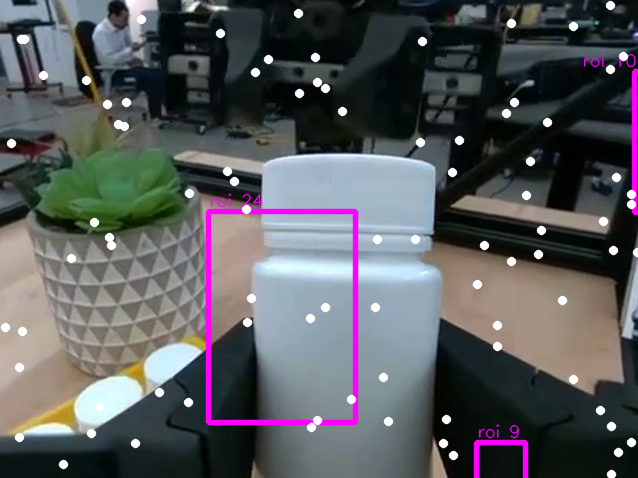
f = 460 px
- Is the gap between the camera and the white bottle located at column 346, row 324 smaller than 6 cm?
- nope
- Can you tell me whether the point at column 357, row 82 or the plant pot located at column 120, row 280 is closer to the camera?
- the point at column 357, row 82
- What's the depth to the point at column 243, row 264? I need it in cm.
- 52.8 cm
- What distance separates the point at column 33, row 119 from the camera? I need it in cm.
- 369.8 cm
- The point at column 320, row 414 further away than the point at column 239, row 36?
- nope
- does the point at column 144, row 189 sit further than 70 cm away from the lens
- nope
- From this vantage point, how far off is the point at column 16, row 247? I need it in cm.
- 55.9 cm
